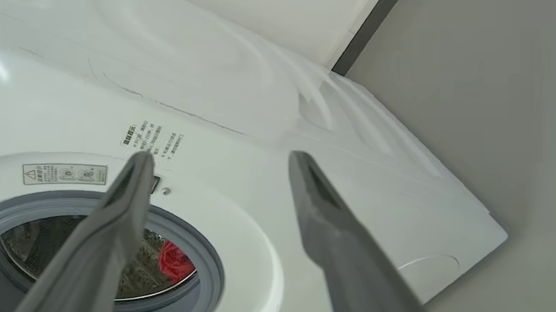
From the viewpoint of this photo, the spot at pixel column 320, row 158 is 367 mm away.
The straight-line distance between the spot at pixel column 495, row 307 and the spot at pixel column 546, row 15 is 439 mm.
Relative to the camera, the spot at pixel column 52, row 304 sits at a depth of 58 mm.
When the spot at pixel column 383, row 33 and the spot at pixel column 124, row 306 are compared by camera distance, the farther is the spot at pixel column 383, row 33.
